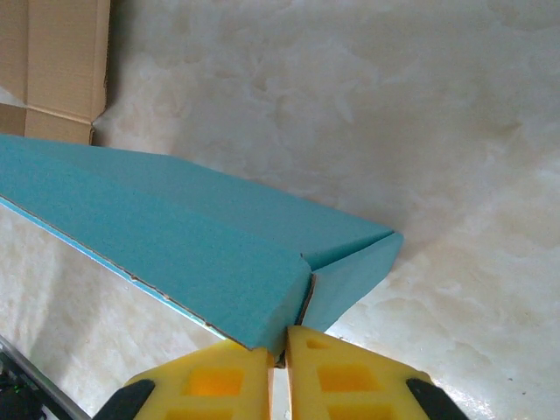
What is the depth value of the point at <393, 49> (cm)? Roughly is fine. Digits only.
20
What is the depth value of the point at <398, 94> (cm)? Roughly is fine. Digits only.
20
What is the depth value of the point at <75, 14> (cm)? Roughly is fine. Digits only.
35
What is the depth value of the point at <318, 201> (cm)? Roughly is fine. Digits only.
23
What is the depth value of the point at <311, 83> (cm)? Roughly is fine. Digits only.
22
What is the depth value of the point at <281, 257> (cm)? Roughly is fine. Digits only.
9
